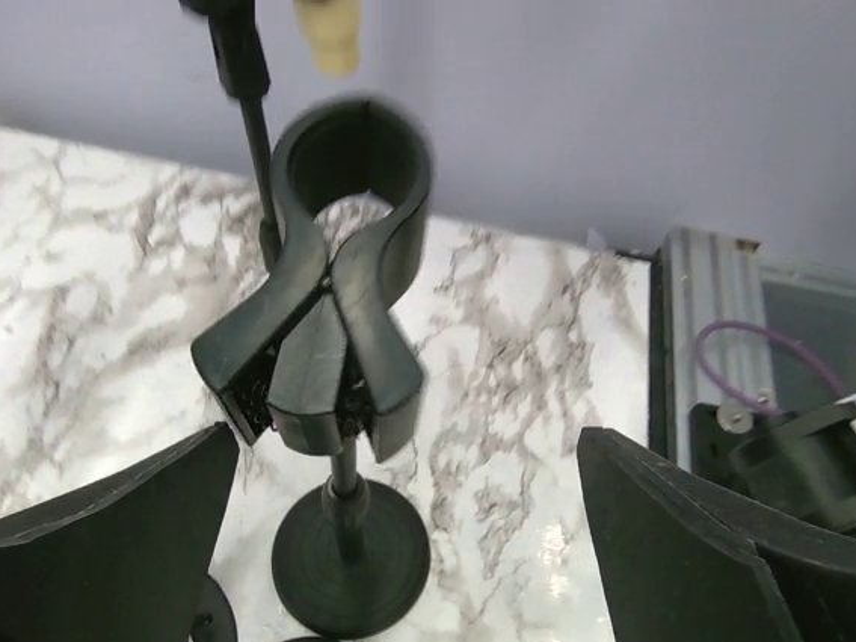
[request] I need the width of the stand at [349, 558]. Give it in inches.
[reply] 4.2 in
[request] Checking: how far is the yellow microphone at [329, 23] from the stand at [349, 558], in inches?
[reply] 12.5 in
